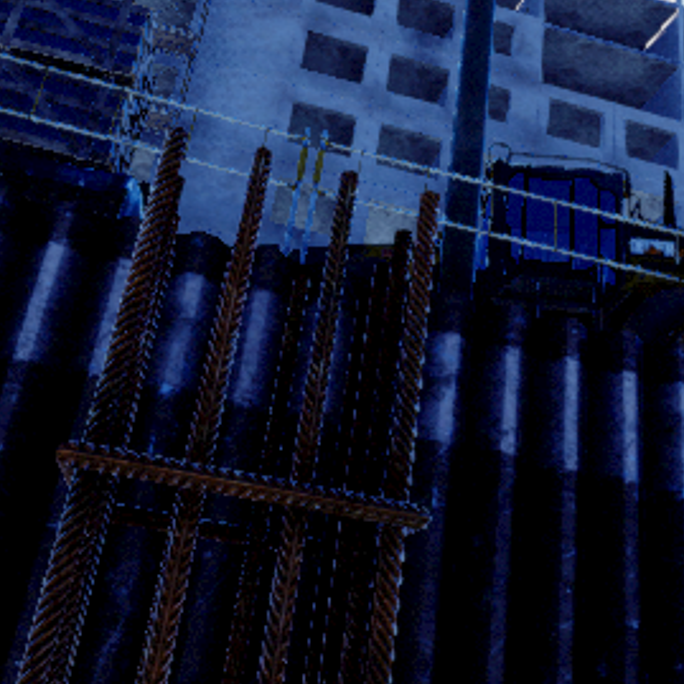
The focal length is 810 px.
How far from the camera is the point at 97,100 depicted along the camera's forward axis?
7250mm

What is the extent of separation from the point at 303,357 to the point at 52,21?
4203 millimetres

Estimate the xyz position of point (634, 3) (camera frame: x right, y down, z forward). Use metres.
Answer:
(15.91, -18.46, 43.44)

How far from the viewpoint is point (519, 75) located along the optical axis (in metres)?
38.9

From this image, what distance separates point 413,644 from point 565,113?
39.1m

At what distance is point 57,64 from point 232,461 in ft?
13.9

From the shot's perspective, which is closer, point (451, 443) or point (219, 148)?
point (451, 443)

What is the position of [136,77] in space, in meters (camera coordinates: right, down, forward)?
(-1.91, -2.48, 7.47)

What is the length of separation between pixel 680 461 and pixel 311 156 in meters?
29.9

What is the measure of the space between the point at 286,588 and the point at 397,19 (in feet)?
144

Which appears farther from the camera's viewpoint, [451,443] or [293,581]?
[451,443]

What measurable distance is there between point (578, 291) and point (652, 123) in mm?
33349

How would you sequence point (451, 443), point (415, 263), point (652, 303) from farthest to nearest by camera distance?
1. point (652, 303)
2. point (451, 443)
3. point (415, 263)

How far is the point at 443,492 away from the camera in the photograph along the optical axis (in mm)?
5840

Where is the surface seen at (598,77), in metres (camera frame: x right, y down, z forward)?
(13.93, -14.41, 43.44)

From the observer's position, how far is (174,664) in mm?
5106

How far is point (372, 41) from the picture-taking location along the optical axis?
37.5 m

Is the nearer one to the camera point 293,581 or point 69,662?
point 293,581

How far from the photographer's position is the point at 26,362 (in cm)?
547

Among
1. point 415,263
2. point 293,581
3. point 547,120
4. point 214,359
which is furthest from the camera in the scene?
point 547,120

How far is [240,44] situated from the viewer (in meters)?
35.7

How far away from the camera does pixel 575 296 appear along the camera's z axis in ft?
35.2

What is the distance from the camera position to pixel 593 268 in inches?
433
